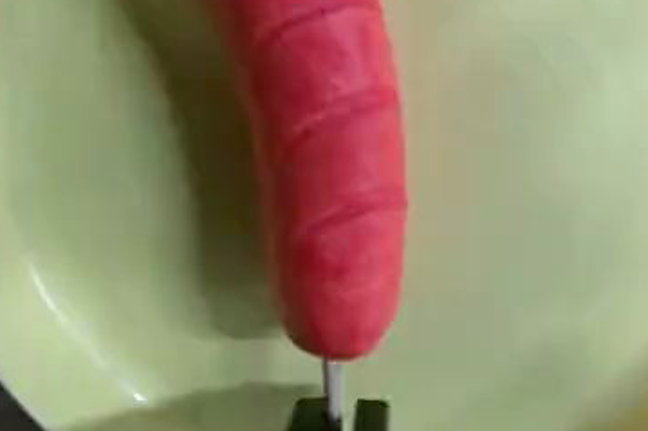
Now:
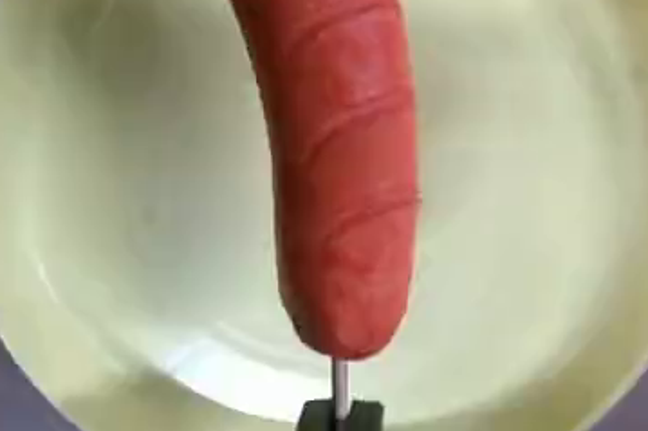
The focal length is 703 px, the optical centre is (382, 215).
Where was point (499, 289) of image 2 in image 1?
[597, 284]
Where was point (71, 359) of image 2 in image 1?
[77, 385]
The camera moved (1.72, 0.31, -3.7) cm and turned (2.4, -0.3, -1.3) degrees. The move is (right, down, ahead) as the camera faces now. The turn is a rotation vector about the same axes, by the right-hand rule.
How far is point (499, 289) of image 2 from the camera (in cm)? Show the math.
In image 1: (597, 284)
Lens distortion: small
Without the rotation = (597, 284) rotated by (-2.4, 0.3, 1.3) degrees = (600, 319)
Parallax in x = 600 − 499 = 101 px
Pixels from centre = 600 − 382 = 218 px
Depth = (focal length × move right − pixels from centre × move ahead) / parallax = (703 × 1.72 − 218 × (-3.7)) / 101 = (1209.16 − (-806.6)) / 101 = 2015.76 / 101 = 20.0 cm
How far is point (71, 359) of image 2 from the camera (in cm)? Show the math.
In image 1: (77, 385)
Lens distortion: small
Without the rotation = (77, 385) rotated by (-2.4, 0.3, 1.3) degrees = (74, 409)
Parallax in y = 409 − 359 = 50 px
Pixels from centre = 409 − 215 = 194 px
Depth = (focal length × move down − pixels from centre × move ahead) / parallax = (703 × 0.31 − 194 × (-3.7)) / 50 = (217.93 − (-717.8)) / 50 = 935.73 / 50 = 18.7 cm
